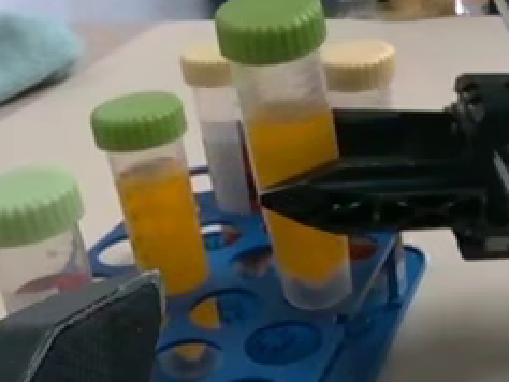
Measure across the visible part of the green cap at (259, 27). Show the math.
Physical span: about 3.4 cm
Opposite edges: (217, 27), (325, 27)
Span in pixels = 325 - 217 = 108 px
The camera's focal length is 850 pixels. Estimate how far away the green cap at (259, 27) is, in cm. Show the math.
Depth = focal length * physical span / span in pixels = 850 * 3.4 / 108 = 26.8 cm
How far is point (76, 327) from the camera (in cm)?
7.7
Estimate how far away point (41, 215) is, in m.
0.25
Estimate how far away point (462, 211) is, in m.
0.29
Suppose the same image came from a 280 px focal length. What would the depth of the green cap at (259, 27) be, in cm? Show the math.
Depth = focal length * physical span / span in pixels = 280 * 3.4 / 108 = 8.8 cm
